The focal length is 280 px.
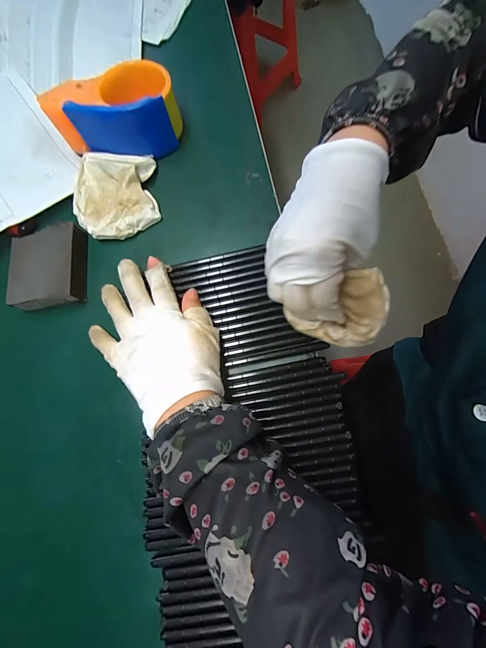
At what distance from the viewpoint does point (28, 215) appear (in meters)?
0.316

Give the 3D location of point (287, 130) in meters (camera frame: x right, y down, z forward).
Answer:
(0.212, -0.923, 1.351)

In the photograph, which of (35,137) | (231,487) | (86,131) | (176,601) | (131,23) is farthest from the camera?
(131,23)

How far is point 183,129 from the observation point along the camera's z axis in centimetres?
33.9

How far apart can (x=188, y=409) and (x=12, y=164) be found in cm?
36.6

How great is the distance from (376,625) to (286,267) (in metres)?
0.189

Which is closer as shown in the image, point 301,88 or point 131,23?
point 131,23

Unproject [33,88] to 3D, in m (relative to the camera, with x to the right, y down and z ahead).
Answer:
(-0.266, -0.299, 0.360)

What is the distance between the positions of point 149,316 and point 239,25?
5.080 feet

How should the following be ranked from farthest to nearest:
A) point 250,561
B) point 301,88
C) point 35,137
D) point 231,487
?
point 301,88, point 35,137, point 231,487, point 250,561

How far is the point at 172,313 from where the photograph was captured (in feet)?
0.823

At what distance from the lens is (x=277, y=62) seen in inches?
49.25

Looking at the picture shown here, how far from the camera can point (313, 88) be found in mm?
1270

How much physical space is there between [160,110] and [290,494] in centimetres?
35.9

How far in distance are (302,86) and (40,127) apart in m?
1.347

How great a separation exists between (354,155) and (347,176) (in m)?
0.015

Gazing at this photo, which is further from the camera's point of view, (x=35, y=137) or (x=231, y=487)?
(x=35, y=137)

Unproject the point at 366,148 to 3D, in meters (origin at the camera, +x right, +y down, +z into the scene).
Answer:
(0.080, -0.114, 0.183)

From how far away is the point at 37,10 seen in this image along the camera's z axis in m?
0.373

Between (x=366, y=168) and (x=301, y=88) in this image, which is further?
(x=301, y=88)

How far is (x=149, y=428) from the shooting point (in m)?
0.208

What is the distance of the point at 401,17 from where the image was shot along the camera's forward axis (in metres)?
0.880

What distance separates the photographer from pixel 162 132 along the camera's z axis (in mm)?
307
